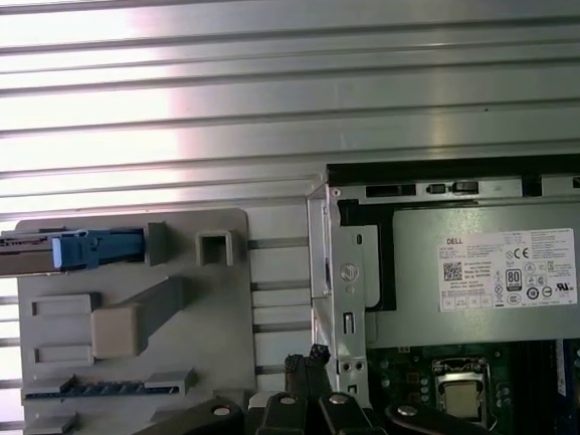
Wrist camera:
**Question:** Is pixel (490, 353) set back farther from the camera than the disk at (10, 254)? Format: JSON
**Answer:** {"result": true}

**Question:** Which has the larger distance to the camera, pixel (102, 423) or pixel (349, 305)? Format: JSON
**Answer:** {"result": "pixel (102, 423)"}

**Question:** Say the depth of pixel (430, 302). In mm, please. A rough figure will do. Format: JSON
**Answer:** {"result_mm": 221}

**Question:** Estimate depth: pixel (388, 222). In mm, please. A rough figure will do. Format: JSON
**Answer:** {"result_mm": 211}

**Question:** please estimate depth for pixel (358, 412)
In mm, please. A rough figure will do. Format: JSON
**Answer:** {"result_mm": 105}

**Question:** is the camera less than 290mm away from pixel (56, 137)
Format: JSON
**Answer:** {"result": false}

